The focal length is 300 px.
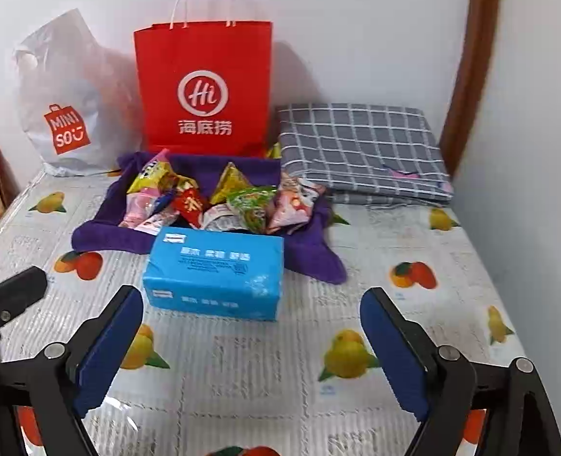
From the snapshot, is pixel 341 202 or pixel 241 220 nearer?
pixel 241 220

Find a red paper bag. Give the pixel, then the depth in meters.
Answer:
(205, 86), 0.443 meters

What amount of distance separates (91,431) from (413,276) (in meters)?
0.456

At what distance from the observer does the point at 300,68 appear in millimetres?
557

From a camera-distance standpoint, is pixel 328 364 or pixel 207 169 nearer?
pixel 328 364

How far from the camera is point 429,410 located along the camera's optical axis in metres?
0.061

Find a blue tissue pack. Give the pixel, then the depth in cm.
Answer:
(215, 271), 31.5 cm

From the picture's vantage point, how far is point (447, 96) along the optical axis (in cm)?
60.7

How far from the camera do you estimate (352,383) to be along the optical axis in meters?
0.291

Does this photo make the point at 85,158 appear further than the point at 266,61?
Yes

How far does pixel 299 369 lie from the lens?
0.301 metres

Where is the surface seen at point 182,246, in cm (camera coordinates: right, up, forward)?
(-11.4, -2.2, 33.4)

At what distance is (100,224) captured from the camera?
1.217 feet

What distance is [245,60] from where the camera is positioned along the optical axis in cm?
42.1

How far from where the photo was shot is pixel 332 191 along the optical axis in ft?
1.623

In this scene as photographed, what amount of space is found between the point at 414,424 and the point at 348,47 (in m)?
0.649

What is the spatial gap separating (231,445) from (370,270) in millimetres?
293

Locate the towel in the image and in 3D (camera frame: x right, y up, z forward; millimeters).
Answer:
(91, 237), at (-271, -18, 370)

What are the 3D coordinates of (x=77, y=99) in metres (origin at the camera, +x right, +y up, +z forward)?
(-0.341, 0.214, 0.386)

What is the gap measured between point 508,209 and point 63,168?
940 millimetres
